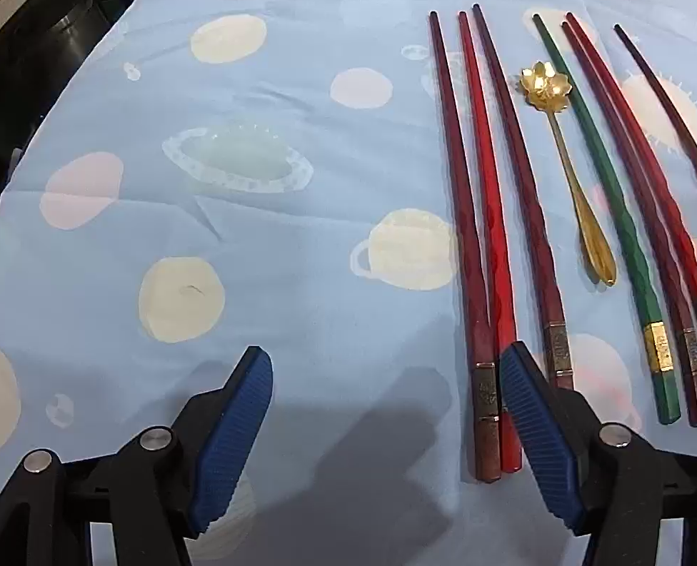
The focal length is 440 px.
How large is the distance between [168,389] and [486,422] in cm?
10.8

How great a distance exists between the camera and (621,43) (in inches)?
8.32

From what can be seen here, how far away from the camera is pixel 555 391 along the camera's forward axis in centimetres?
8.8

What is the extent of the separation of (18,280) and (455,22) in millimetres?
269

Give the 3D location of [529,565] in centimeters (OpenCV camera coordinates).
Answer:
(5.7, 9.6, 11.5)

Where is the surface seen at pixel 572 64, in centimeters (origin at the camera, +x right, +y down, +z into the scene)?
(12.6, -12.2, 20.2)

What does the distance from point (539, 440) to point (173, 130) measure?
19.4 cm

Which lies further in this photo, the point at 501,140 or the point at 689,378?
the point at 501,140

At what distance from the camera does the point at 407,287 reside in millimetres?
155

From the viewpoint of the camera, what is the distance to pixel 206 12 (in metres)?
0.229

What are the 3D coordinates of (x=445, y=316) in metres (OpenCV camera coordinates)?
(0.034, 0.012, 0.150)

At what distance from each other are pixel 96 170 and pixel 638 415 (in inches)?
10.01

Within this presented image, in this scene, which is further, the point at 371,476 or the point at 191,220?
the point at 191,220

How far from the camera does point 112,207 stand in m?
0.172

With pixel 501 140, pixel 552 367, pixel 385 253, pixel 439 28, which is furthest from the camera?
pixel 439 28

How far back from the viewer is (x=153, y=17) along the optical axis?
232mm

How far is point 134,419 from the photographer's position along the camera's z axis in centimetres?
13.8

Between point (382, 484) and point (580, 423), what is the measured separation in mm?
73

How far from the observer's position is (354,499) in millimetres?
128

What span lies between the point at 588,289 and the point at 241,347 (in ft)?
0.428

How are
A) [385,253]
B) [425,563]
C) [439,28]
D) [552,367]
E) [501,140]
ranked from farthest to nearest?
1. [439,28]
2. [501,140]
3. [385,253]
4. [552,367]
5. [425,563]

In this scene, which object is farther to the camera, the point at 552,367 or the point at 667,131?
the point at 667,131

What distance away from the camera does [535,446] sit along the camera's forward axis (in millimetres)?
84
